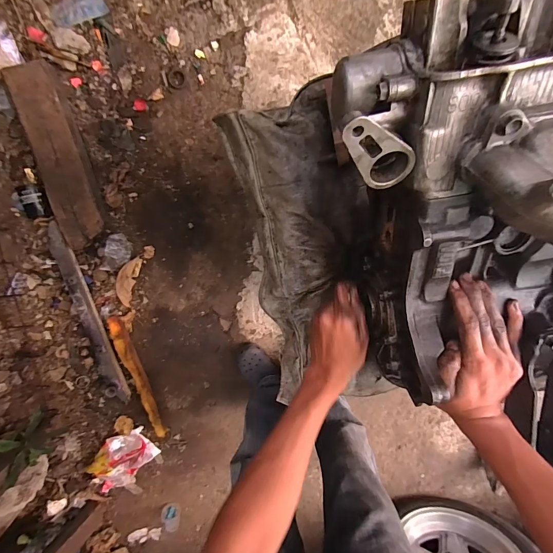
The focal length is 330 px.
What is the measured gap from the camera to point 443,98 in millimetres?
256

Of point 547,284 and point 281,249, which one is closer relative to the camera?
point 547,284

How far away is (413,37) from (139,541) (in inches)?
61.12

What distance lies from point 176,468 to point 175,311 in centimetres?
57.3

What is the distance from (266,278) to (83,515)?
3.483ft

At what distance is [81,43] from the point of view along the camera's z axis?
0.87 metres

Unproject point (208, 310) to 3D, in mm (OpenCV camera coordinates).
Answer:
(-223, 113, 1060)

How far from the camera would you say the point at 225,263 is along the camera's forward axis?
3.424ft

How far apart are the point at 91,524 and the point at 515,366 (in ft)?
4.25

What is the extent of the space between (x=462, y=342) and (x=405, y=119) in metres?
0.23

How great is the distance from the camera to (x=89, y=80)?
90.2cm

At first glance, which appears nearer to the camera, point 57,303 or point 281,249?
point 281,249

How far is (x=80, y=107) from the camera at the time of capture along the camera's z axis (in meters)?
0.91

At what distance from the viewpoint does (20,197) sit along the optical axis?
0.85m

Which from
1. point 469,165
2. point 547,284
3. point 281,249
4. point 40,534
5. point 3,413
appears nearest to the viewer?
point 469,165

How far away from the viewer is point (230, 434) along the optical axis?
44.99 inches

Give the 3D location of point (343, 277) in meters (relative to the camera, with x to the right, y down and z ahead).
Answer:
(0.103, 0.003, 0.530)

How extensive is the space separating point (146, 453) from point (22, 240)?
0.75 m

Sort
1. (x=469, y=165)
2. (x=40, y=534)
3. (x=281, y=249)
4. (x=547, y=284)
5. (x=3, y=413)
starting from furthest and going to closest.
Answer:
1. (x=40, y=534)
2. (x=3, y=413)
3. (x=281, y=249)
4. (x=547, y=284)
5. (x=469, y=165)

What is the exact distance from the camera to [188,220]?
3.301 feet

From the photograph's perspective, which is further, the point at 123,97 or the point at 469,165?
the point at 123,97

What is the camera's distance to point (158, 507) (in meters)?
1.15

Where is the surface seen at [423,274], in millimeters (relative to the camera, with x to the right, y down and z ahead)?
(148, -1, 348)
